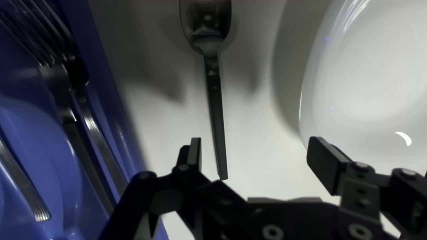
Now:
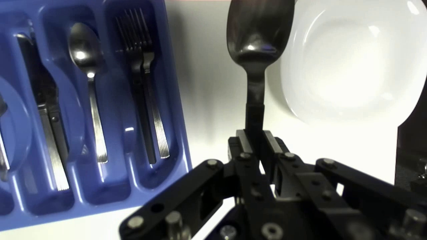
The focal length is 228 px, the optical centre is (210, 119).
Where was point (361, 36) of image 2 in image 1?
out of view
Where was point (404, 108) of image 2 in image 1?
out of view
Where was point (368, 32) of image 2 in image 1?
out of view
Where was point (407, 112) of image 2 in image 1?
out of view
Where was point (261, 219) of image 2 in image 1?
on the gripper
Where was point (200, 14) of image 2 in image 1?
out of view
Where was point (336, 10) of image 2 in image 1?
out of view
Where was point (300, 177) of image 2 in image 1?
on the gripper
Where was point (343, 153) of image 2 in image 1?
hidden
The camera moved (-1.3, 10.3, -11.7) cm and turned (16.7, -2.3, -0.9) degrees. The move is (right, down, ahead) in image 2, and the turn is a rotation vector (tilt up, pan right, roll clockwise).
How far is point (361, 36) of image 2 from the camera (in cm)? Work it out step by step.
Match in image 1: out of view, so can't triangulate
Estimated depth ≈ 33.8 cm
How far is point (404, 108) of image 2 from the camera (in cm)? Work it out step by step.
Match in image 1: out of view, so can't triangulate
Estimated depth ≈ 32.9 cm
